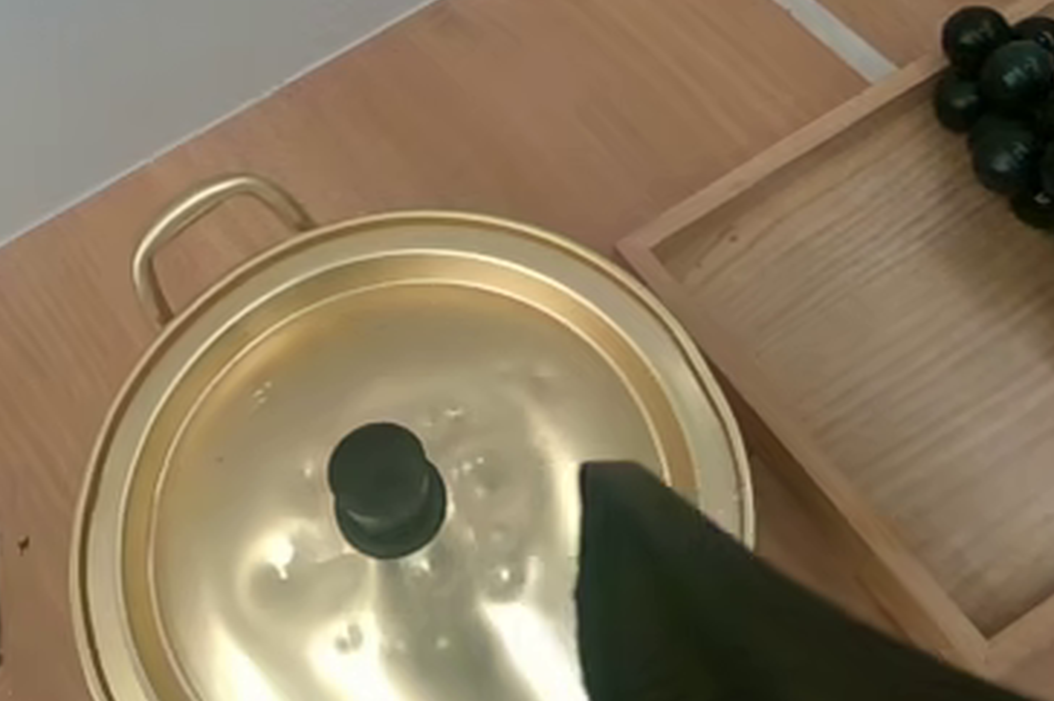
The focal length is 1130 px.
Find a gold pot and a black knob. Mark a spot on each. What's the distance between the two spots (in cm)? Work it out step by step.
Gold pot: pixel (334, 679), depth ≈ 26.3 cm
Black knob: pixel (386, 485), depth ≈ 25.6 cm
Offset in the image plane ≈ 4.9 cm
Depth offset = 26.3 − 25.6 = 0.7 cm
Distance = √(offset in the image plane² + depth offset²) = √(4.9² + 0.7²) = 4.9 cm
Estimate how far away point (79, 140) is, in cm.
42.2
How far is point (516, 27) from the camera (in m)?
0.454
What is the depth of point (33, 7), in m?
0.368
